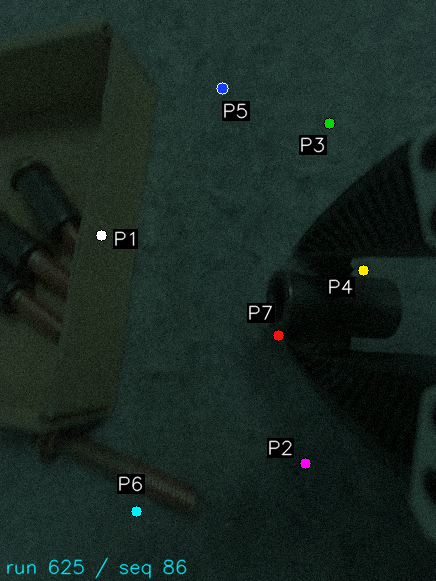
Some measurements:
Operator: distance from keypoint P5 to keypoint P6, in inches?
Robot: 7.1 inches.
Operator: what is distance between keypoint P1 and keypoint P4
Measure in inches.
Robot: 3.9 inches.
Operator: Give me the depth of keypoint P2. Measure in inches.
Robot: 5.5 inches.
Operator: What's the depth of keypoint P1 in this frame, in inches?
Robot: 6.2 inches.
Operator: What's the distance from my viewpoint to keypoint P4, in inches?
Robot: 5.7 inches.
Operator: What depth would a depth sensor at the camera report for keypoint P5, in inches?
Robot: 7.2 inches.
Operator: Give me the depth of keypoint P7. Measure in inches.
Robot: 5.9 inches.
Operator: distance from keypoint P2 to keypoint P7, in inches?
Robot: 1.7 inches.
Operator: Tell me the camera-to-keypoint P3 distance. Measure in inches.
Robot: 6.3 inches.
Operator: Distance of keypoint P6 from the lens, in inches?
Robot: 6.3 inches.
